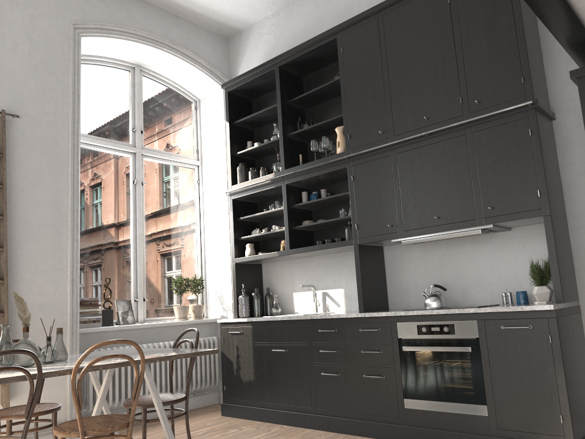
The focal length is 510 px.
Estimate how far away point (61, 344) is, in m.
3.284
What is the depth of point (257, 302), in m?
5.335
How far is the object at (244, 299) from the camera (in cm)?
533.7
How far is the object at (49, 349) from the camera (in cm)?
321.7
